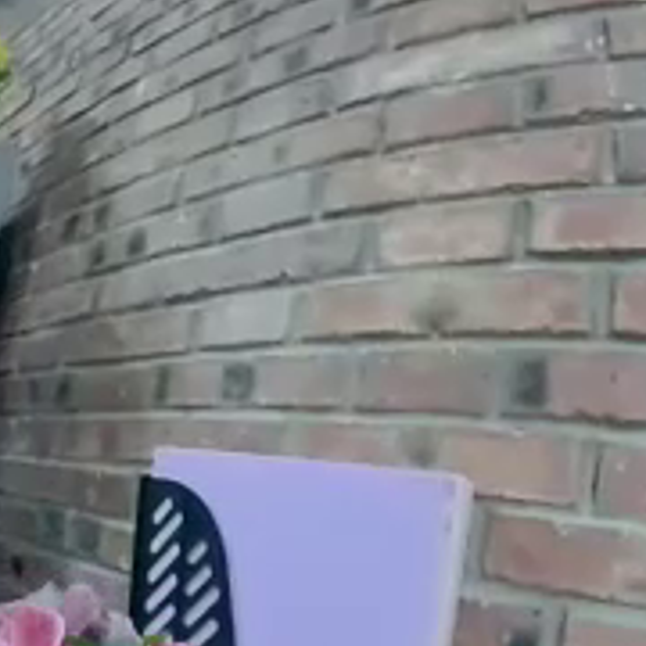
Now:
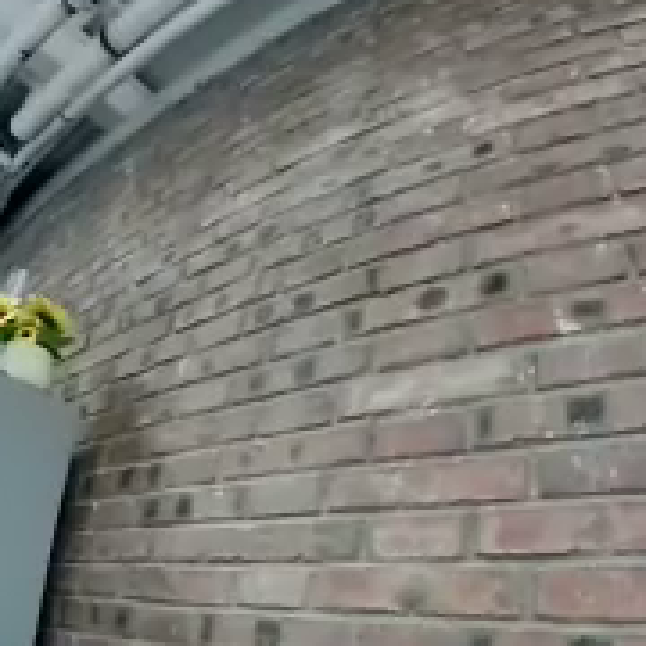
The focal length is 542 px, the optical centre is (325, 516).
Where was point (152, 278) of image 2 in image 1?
[109, 8]
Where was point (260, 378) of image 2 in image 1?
[236, 80]
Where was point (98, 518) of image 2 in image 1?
[37, 280]
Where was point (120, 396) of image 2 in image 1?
[66, 140]
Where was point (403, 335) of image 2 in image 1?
[427, 8]
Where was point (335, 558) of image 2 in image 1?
[331, 273]
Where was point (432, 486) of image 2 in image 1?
[466, 172]
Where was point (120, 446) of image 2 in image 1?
[64, 194]
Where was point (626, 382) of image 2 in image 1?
out of view
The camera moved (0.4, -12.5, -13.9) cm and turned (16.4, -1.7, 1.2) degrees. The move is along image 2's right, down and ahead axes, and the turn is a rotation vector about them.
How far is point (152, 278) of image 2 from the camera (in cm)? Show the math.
Same point in image 1: (109, 8)
Lens distortion: too large to triangulate
Estimated depth: about 104.5 cm
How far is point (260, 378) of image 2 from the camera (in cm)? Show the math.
Same point in image 1: (236, 80)
Lens distortion: too large to triangulate
Estimated depth: about 77.5 cm
